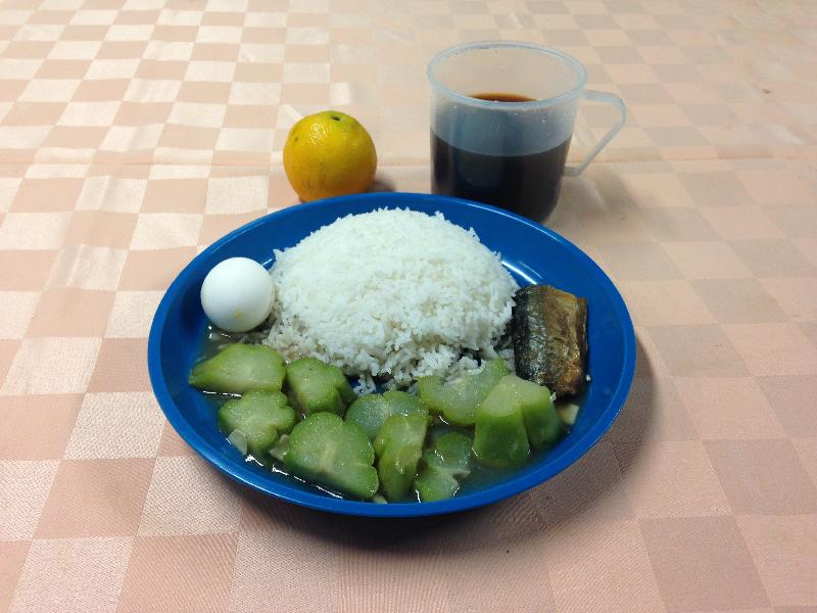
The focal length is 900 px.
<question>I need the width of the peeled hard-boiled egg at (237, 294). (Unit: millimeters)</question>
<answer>~41 mm.</answer>
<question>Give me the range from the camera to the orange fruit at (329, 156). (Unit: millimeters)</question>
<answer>~561 mm.</answer>
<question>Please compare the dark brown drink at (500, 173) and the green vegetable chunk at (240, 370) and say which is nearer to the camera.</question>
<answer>The green vegetable chunk.</answer>
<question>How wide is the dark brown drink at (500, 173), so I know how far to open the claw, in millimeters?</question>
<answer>~81 mm.</answer>
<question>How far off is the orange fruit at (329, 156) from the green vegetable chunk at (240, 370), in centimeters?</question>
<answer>~16.8 cm.</answer>
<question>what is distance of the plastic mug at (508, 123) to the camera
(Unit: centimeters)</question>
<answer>~52.4 cm.</answer>
